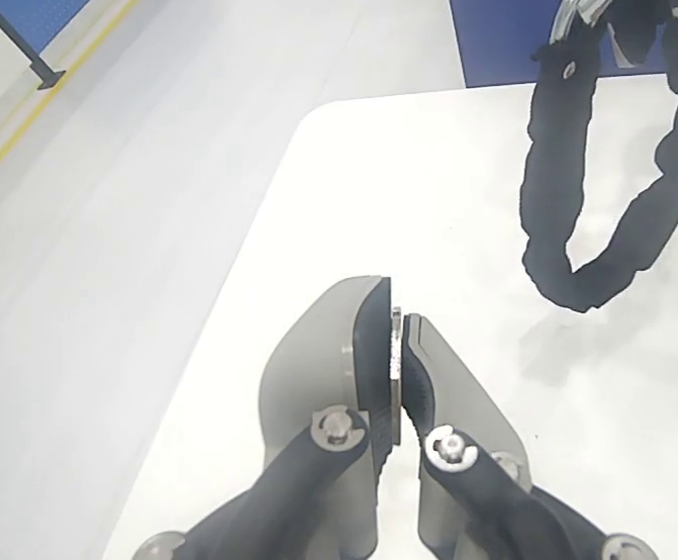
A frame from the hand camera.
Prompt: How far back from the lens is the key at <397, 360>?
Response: The depth is 12 centimeters.

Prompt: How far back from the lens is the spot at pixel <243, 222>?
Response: The depth is 162 centimeters.

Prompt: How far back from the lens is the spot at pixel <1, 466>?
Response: The depth is 147 centimeters.

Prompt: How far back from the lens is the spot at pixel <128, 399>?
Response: The depth is 141 centimeters.

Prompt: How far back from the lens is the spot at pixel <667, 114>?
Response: The depth is 49 centimeters.

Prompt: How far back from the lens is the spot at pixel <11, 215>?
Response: The depth is 226 centimeters.

